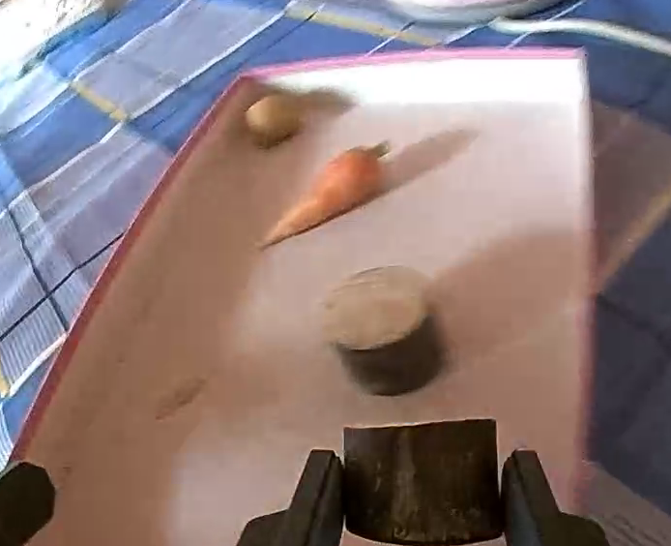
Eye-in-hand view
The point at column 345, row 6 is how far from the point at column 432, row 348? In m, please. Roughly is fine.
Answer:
0.33 m
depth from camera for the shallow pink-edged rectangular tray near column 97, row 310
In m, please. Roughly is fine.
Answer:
0.23 m
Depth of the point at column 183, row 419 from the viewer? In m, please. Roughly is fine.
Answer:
0.21 m
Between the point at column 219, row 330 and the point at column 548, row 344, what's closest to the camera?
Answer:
The point at column 548, row 344
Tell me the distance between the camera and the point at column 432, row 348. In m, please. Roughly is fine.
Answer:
0.18 m
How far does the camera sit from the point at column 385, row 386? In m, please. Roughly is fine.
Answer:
0.19 m
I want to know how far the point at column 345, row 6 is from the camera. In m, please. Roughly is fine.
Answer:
0.42 m
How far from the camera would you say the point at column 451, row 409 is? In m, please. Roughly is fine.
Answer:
0.18 m
